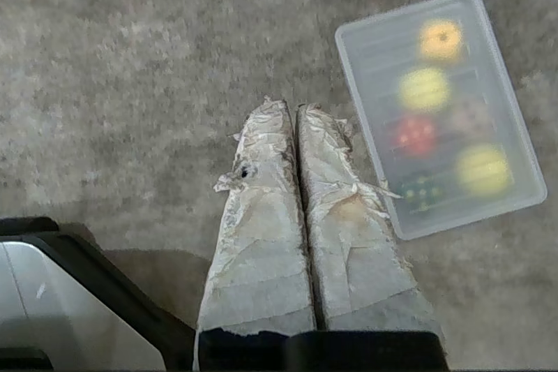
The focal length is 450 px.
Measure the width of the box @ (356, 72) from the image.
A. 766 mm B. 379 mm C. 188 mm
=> C.
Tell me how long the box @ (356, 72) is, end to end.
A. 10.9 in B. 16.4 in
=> A.
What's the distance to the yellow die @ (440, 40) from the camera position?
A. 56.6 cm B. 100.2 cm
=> A.
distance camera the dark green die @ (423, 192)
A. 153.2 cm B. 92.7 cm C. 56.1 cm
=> C.
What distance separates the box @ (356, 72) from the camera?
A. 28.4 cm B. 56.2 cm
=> B.
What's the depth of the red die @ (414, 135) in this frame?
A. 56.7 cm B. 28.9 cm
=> A.
